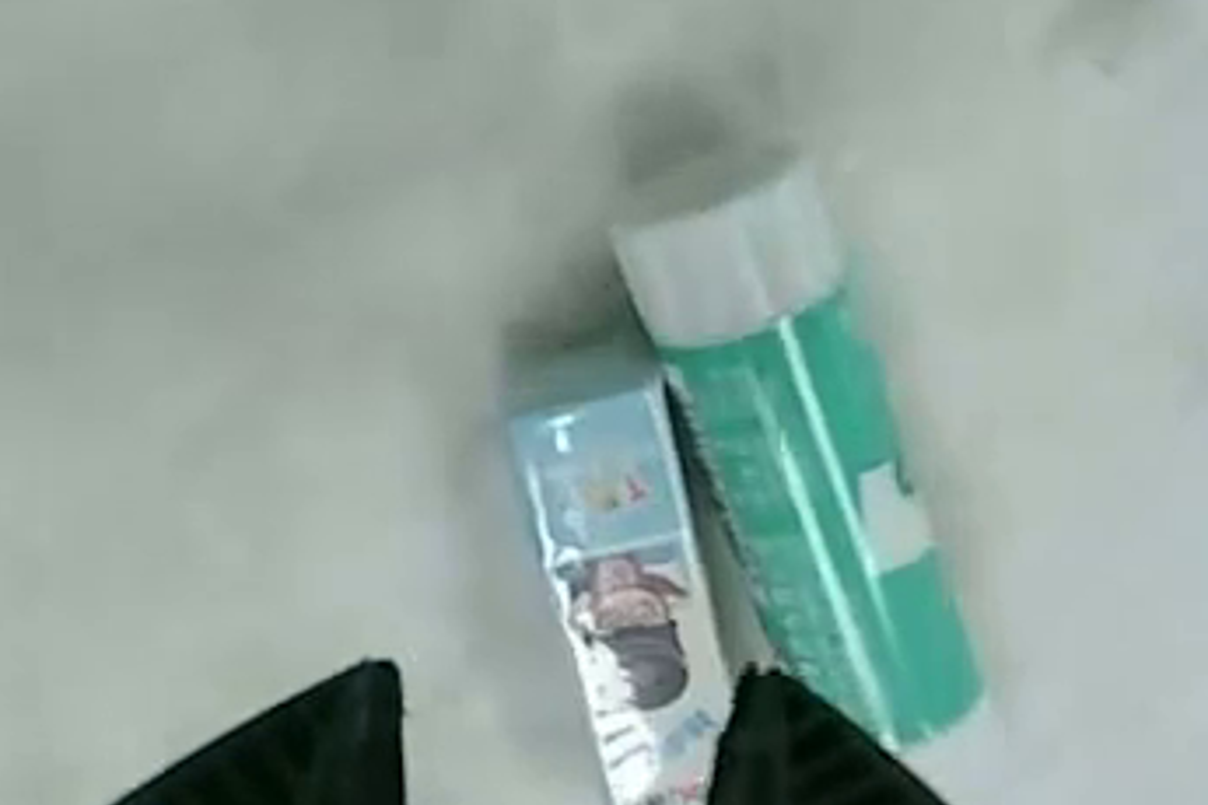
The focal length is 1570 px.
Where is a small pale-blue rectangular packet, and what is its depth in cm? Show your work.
Position in the image: (621, 628)
Edge pixels: (563, 628), (713, 593)
Span in pixels = sqrt((713 - 563)^2 + (628 - 593)^2) = 154 px
True span ≈ 1.6 cm
Depth = focal length * true span / span in pixels = 1570 * 1.6 / 154 = 16.3 cm
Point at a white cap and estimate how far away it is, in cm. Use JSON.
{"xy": [733, 253], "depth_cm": 14.8}
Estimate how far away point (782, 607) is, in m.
0.160
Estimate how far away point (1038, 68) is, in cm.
15.7
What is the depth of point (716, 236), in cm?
14.8
